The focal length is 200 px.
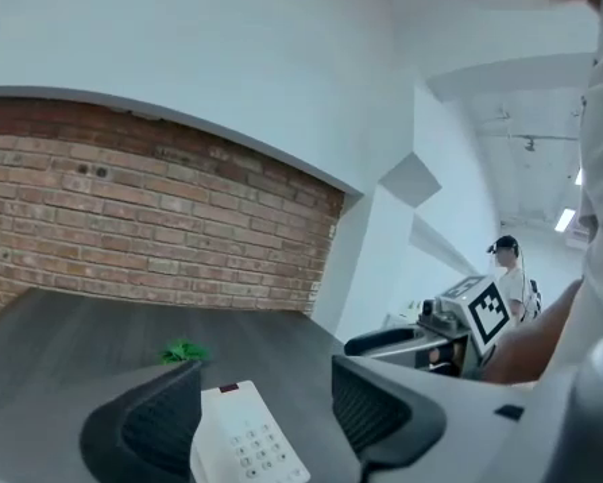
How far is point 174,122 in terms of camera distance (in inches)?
23.42

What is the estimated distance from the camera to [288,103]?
696 millimetres

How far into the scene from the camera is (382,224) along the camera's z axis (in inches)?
39.72

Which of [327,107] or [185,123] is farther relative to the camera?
[327,107]

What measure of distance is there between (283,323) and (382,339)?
653 millimetres

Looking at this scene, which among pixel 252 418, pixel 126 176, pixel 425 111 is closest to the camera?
pixel 252 418

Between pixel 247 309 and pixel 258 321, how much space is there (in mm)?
107

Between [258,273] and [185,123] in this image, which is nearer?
[185,123]

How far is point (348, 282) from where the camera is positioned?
949mm

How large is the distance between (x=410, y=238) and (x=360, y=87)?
1141 millimetres

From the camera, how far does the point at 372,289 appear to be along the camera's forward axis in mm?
1039

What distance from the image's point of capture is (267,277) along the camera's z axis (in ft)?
2.965

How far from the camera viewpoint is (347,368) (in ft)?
0.263

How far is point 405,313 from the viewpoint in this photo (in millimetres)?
1674

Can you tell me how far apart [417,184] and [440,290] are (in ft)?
6.048

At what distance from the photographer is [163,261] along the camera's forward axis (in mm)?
637

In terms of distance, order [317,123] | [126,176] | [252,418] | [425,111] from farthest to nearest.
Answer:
[425,111] > [317,123] > [126,176] > [252,418]

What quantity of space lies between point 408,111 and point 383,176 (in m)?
0.334

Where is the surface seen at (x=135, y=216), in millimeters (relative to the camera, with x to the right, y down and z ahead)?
(-568, -99, 563)

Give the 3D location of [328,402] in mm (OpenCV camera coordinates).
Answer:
(82, 398, 425)

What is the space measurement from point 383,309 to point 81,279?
144.7 centimetres

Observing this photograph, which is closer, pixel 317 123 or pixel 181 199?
pixel 181 199

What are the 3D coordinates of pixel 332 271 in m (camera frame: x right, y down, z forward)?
(0.160, 0.154, 1.040)
